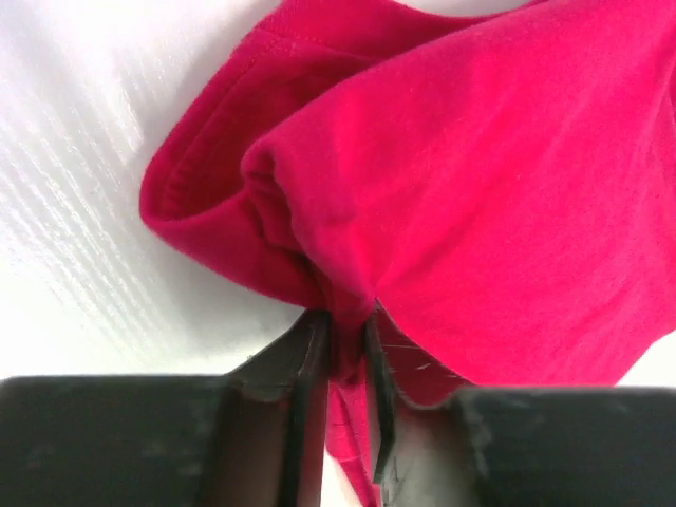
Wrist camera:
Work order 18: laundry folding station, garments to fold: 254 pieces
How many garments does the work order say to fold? The work order says to fold 254 pieces.
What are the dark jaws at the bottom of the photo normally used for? They are normally used for gripping and holding things.
Identify whichever of the spot at (58, 325) and the spot at (236, 285) lies farther from the camera. the spot at (236, 285)
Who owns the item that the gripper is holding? Can't tell from the photo.
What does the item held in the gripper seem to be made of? It seems to be made of soft fabric.
